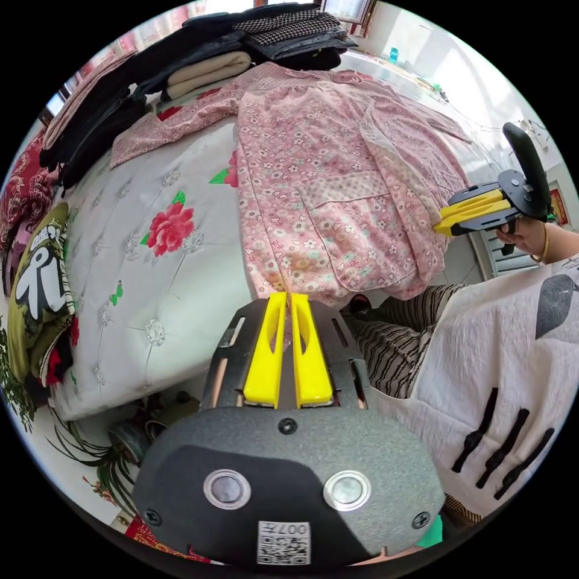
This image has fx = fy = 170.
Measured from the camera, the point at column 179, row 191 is 22.0 centimeters away.
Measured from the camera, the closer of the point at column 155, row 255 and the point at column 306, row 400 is the point at column 306, row 400.
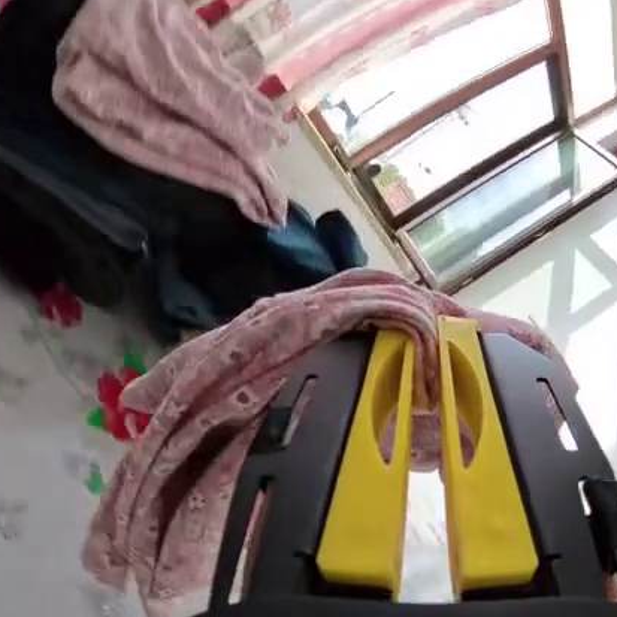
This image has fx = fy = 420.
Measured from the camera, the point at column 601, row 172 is 238.9 centimeters away.
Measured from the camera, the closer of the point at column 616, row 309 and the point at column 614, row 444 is the point at column 614, row 444.
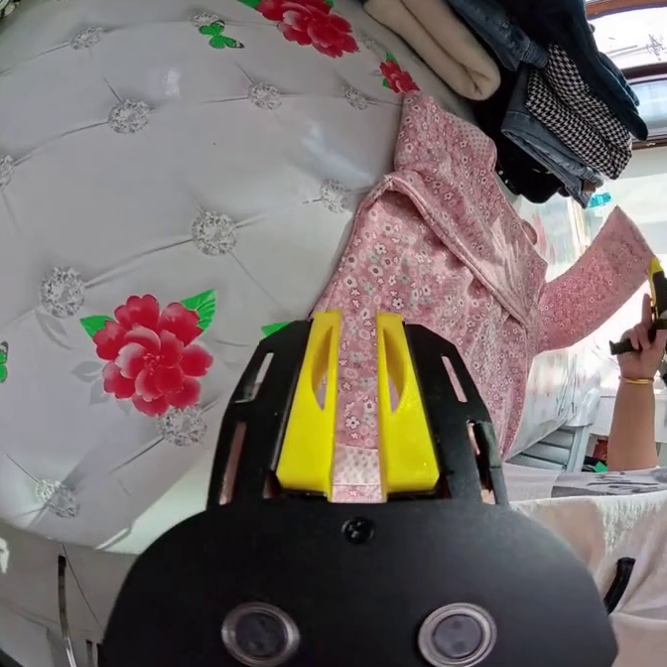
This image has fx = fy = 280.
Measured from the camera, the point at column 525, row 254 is 51.9 centimeters away.
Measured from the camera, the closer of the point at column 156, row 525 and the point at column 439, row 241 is the point at column 156, row 525.
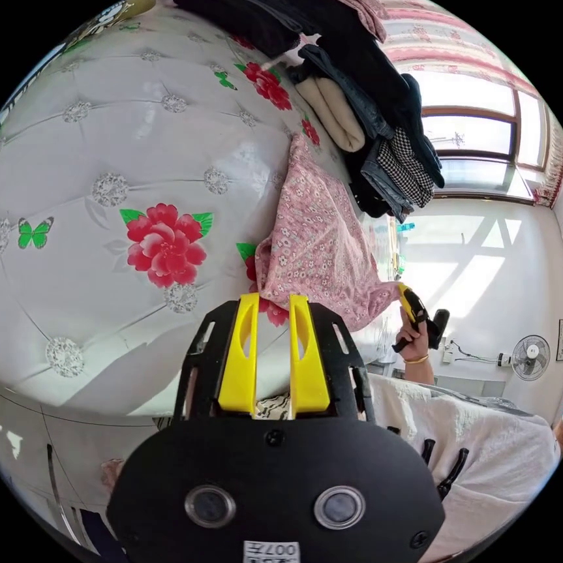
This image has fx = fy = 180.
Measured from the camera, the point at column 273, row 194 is 31.0 centimeters away.
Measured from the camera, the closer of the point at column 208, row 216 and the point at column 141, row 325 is the point at column 141, row 325.
